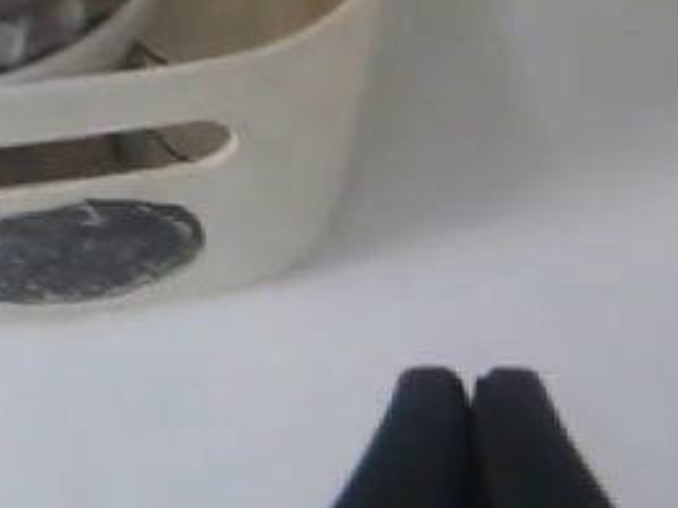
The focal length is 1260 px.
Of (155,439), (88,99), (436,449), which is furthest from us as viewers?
(155,439)

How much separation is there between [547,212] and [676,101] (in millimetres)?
72

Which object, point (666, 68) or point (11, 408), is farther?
point (666, 68)

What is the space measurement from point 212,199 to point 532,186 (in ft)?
0.45

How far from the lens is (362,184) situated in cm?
44.8

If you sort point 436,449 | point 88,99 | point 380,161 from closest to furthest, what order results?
point 436,449, point 88,99, point 380,161

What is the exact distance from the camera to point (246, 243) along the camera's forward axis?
39.0 centimetres

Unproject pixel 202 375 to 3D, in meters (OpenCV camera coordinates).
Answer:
(-0.043, 0.038, 0.413)

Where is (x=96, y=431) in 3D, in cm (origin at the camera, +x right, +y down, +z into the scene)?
(-7.3, 5.3, 40.4)

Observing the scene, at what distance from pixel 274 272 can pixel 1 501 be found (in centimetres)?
10.5

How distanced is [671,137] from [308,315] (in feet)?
0.49

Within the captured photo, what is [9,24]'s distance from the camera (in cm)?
30.9

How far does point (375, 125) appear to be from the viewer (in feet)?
1.51

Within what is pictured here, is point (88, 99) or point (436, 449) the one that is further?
point (88, 99)

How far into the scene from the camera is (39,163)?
0.33 m

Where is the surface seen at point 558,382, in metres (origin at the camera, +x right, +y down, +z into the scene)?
(0.071, 0.042, 0.411)

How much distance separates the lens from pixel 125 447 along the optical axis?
1.316ft

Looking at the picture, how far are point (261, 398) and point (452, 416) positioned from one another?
307 millimetres

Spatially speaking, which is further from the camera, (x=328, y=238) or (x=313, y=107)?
(x=328, y=238)

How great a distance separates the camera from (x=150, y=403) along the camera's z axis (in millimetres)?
408

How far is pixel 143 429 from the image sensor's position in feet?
1.32

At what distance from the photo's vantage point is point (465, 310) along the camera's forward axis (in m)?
0.42

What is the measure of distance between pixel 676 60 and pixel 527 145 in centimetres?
7.3
